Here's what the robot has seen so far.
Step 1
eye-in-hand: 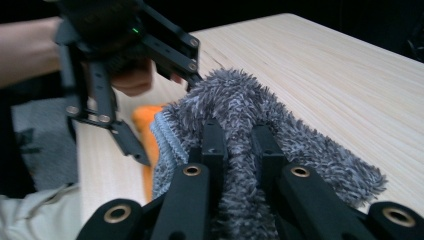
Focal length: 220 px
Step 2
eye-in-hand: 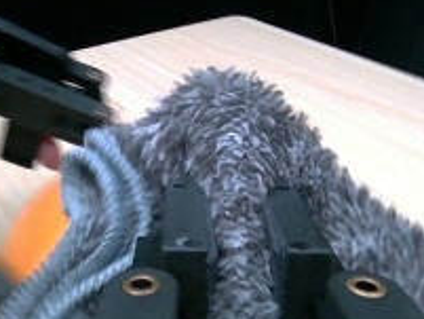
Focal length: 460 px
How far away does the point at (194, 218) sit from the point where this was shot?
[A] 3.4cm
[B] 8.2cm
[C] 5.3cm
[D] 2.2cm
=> [B]
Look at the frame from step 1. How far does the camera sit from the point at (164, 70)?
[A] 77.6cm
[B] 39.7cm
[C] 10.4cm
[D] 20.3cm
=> [D]
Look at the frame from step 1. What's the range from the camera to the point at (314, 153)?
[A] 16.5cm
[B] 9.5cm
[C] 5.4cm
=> [B]
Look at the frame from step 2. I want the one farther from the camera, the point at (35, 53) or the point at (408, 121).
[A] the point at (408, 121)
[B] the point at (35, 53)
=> [A]
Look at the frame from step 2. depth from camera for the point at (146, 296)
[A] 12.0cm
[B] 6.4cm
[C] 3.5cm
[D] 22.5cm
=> [B]
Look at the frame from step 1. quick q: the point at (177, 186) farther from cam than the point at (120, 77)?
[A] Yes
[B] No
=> [B]
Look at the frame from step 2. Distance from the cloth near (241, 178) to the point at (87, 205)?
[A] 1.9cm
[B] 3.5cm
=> [B]
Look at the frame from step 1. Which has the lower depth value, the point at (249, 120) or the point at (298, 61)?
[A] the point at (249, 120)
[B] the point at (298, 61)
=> [A]
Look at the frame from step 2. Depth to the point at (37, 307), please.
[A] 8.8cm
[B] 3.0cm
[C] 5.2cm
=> [A]
